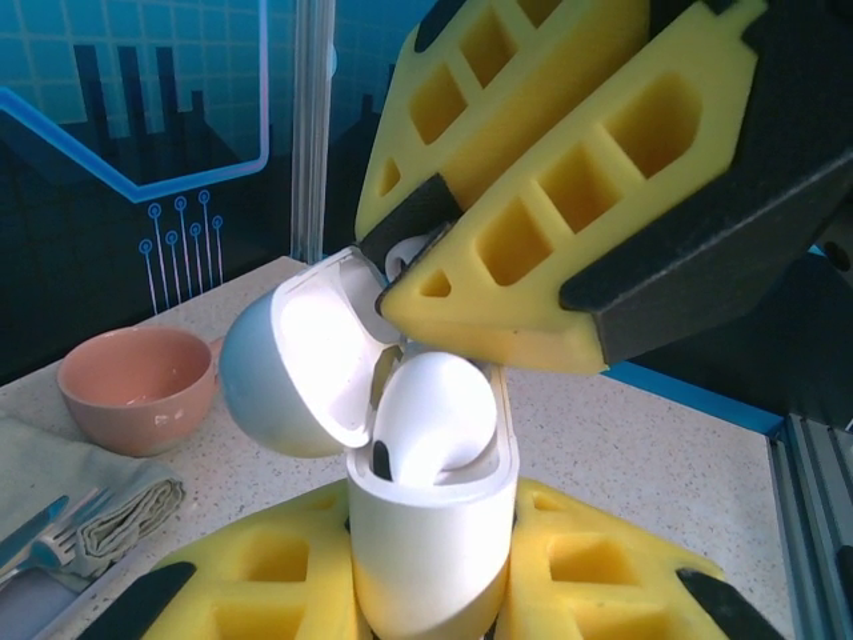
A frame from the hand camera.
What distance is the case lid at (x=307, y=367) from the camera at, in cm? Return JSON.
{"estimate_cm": 7}
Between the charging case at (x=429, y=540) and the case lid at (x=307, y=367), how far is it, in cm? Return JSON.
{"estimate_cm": 3}
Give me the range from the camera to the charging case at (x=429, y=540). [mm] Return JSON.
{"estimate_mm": 55}
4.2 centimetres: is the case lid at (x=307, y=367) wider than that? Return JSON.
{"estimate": false}
